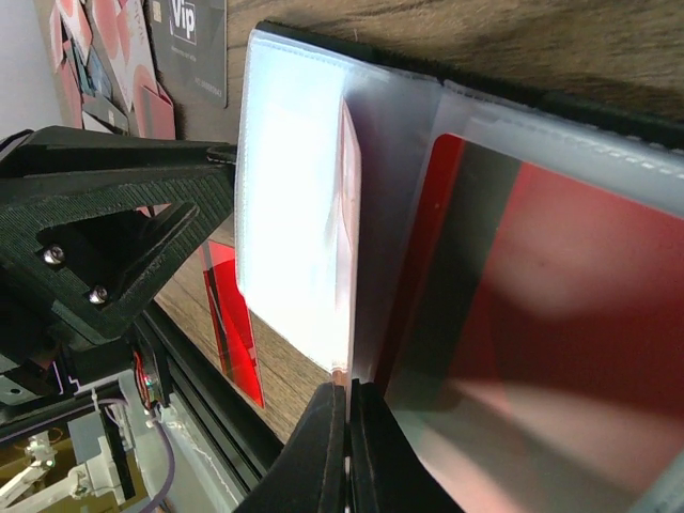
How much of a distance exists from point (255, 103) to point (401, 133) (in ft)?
0.174

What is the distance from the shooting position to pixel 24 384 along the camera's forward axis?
0.141m

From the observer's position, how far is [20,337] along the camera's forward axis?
5.60 inches

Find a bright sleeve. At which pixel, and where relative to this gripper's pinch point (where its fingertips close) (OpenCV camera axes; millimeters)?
(289, 192), offset (-16, -53, 25)

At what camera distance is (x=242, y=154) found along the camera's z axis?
134 mm

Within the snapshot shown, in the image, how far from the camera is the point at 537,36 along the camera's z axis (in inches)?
2.76

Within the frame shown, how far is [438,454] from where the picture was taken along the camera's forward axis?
0.366 feet

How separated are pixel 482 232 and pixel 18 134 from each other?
0.672 ft

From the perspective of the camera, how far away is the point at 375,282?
0.356ft

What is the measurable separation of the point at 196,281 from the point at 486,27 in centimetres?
22.1

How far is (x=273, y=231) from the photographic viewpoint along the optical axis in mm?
133

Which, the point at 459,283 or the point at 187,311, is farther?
the point at 187,311

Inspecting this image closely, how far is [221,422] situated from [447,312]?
0.754 ft

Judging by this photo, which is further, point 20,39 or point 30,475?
point 30,475

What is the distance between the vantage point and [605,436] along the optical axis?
0.243ft

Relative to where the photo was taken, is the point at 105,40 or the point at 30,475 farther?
the point at 30,475

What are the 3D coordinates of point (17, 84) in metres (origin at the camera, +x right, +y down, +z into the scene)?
(-0.440, -0.234, 0.564)

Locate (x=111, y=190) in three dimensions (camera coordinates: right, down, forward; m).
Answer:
(-0.074, -0.021, 0.134)
